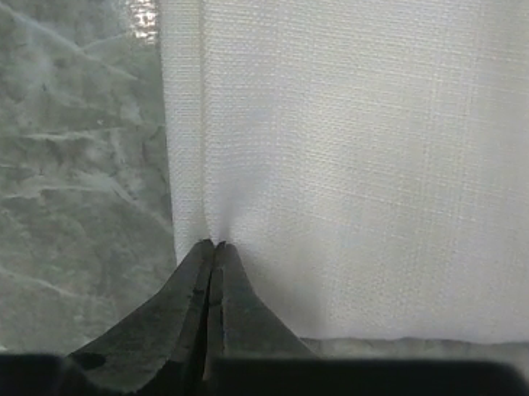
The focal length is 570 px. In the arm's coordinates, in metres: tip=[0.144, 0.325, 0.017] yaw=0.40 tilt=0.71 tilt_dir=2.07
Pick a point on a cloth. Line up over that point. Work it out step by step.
Cloth: at (423, 38)
Where the gripper would land: (216, 252)
Error right in the image ≈ 0.052 m
Error up in the image ≈ 0.055 m
Image right, in the arm's axes = (cos(yaw), sin(yaw)) = (cos(0.40), sin(0.40)) = (0.921, 0.389)
Image up, in the arm's axes = (-sin(yaw), cos(yaw)) = (-0.389, 0.921)
Move = error right × image right + error up × image up = 0.052 × (0.921, 0.389) + 0.055 × (-0.389, 0.921) = (0.026, 0.071) m
Goal = tip + move = (0.144, 0.325) + (0.026, 0.071) = (0.170, 0.396) m
Distance to move = √(0.026² + 0.071²) = 0.076 m
Lined up already (within 0.02 m)? 0.076 ≥ 0.02, so no
